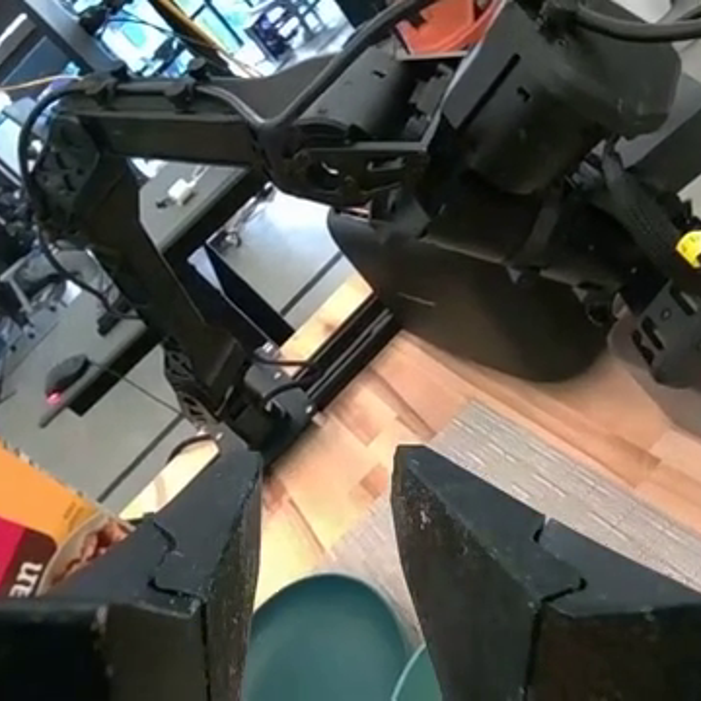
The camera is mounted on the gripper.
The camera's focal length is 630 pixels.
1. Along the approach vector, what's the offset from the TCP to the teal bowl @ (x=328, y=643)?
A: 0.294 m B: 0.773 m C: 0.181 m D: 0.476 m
A
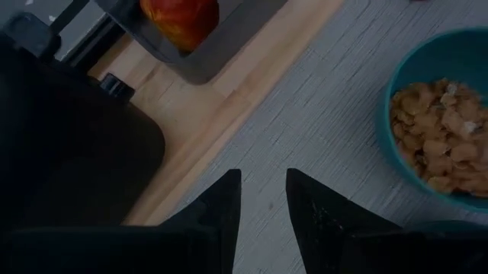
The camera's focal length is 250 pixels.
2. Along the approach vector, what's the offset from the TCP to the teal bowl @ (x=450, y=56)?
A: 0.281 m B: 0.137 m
B
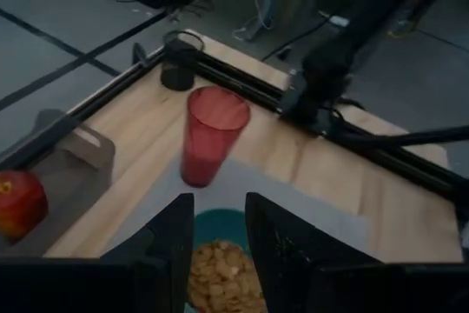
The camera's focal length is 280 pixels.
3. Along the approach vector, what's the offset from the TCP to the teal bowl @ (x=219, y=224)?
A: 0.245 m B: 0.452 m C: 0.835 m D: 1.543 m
A
